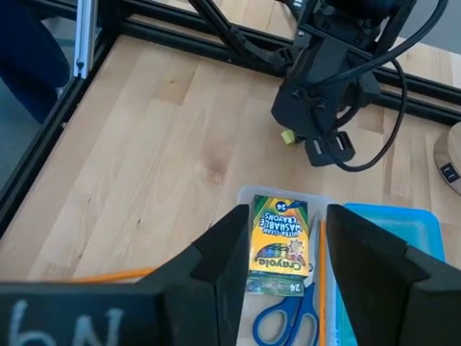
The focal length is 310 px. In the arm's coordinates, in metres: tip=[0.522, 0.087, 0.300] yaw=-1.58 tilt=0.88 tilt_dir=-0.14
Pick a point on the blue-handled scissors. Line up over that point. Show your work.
Blue-handled scissors: pixel (296, 308)
Going straight down, the gripper lands at: (225, 309)
Error right in the image ≈ 0.085 m
Error up in the image ≈ 0.002 m
Image right, in the arm's axes = (cos(yaw), sin(yaw)) = (cos(-1.58), sin(-1.58)) = (-0.009, -1.000)
Image up, in the arm's axes = (-sin(yaw), cos(yaw)) = (1.000, -0.009)
Move = error right × image right + error up × image up = 0.085 × (-0.009, -1.000) + 0.002 × (1.000, -0.009) = (0.001, -0.085) m
Goal = tip + move = (0.522, 0.087) + (0.001, -0.085) = (0.523, 0.002) m
Length of the move = √(0.001² + (-0.085)²) = 0.085 m
Lined up before the move (within 0.02 m)? 0.085 ≥ 0.02, so no
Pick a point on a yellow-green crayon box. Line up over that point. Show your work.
Yellow-green crayon box: pixel (280, 231)
Going straight down, the gripper lands at: (225, 309)
Error right in the image ≈ 0.061 m
Error up in the image ≈ 0.087 m
Image right, in the arm's axes = (cos(yaw), sin(yaw)) = (cos(-1.58), sin(-1.58)) = (-0.009, -1.000)
Image up, in the arm's axes = (-sin(yaw), cos(yaw)) = (1.000, -0.009)
Move = error right × image right + error up × image up = 0.061 × (-0.009, -1.000) + 0.087 × (1.000, -0.009) = (0.086, -0.062) m
Goal = tip + move = (0.522, 0.087) + (0.086, -0.062) = (0.608, 0.025) m
Length of the move = √(0.086² + (-0.062)²) = 0.106 m
Lined up before the move (within 0.02 m)? 0.106 ≥ 0.02, so no
